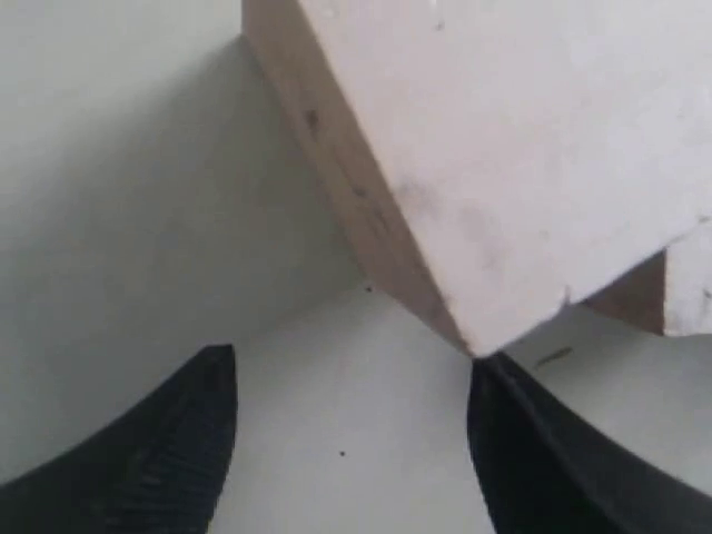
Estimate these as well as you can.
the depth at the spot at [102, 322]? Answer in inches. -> 6.1 inches
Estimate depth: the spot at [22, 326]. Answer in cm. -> 15.1 centimeters
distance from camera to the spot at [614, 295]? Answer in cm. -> 16.6 centimeters
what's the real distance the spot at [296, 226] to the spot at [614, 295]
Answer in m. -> 0.098 meters
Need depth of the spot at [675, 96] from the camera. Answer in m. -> 0.095 meters
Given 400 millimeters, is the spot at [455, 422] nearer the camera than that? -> yes
